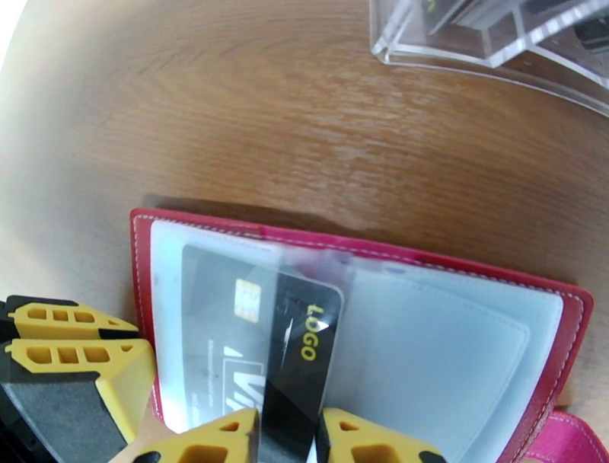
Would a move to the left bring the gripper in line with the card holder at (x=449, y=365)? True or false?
False.
